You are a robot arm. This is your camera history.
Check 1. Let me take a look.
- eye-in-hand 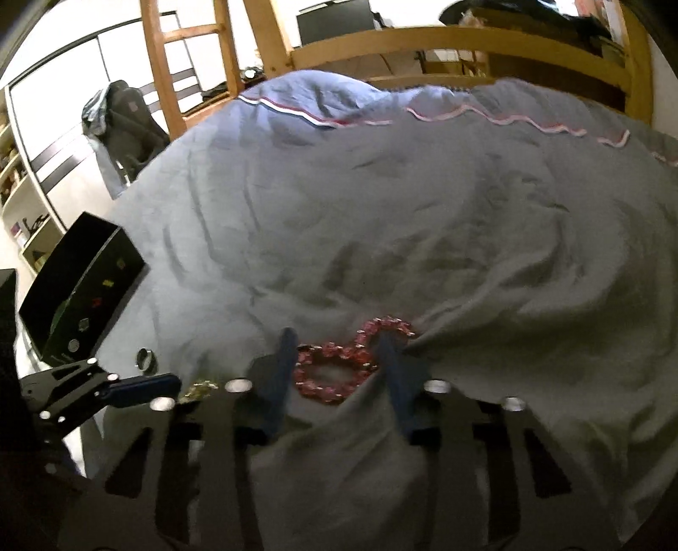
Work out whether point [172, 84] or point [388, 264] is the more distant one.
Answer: point [172, 84]
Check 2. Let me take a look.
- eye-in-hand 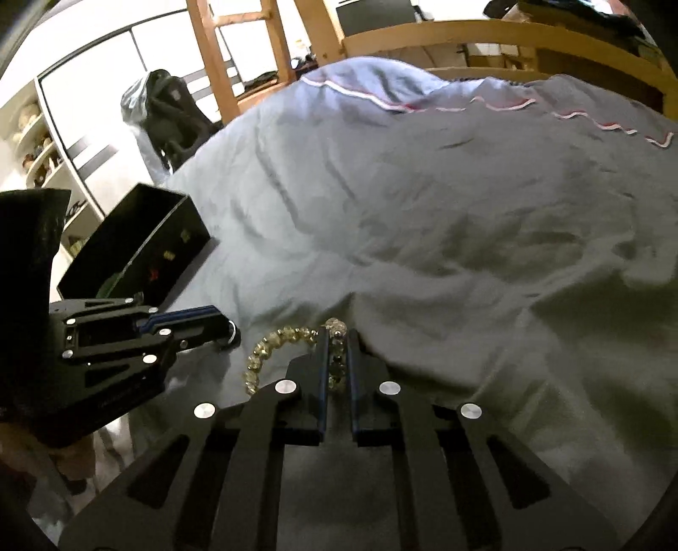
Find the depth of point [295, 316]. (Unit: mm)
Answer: 151 millimetres
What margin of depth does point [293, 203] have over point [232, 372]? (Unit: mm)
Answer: 93 millimetres
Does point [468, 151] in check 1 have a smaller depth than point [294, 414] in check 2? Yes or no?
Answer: no
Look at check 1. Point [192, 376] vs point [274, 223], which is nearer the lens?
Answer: point [192, 376]
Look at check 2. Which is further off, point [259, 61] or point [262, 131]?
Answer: point [259, 61]
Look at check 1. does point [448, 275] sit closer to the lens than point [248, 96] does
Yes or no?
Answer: yes
